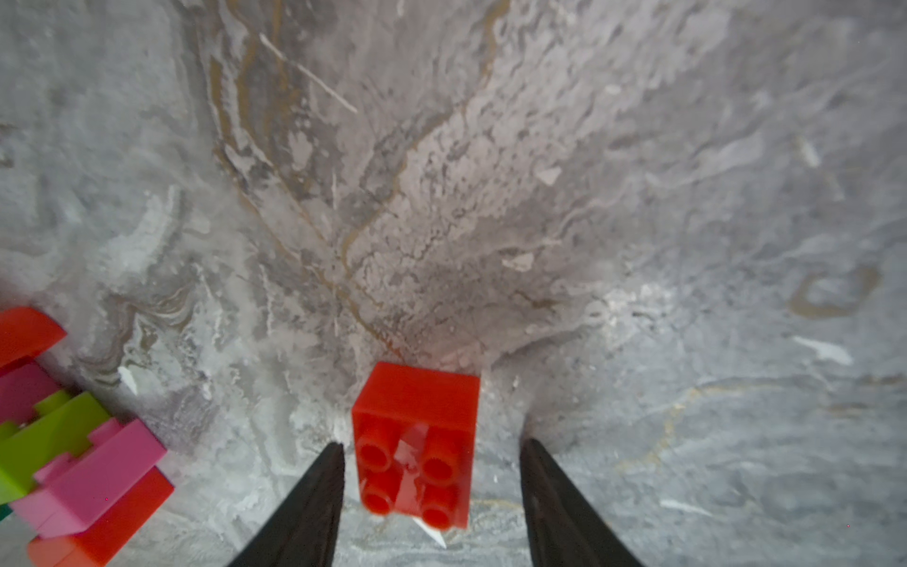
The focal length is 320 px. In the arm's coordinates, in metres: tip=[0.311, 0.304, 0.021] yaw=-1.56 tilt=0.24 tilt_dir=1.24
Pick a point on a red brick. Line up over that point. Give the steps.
Red brick: at (417, 407)
Spot straight below the gripper: (437, 460)
Offset right in the picture ~ -0.005 m
Offset up in the picture ~ 0.022 m
Picture right, in the arm's axes = (cos(yaw), sin(yaw)) = (cos(-1.56), sin(-1.56)) = (0.011, -1.000)
Picture up, in the arm's axes = (-sin(yaw), cos(yaw)) = (1.000, 0.011)
Move = offset right * picture right + offset up * picture up = -0.005 * (0.011, -1.000) + 0.022 * (1.000, 0.011) = (0.022, 0.005) m
New position = tip + move = (0.311, 0.304) + (0.022, 0.005) = (0.333, 0.309) m
Length of the move = sqrt(0.022**2 + 0.005**2) = 0.023 m
Lined up before moving (within 0.02 m)? 0.023 >= 0.02, so no
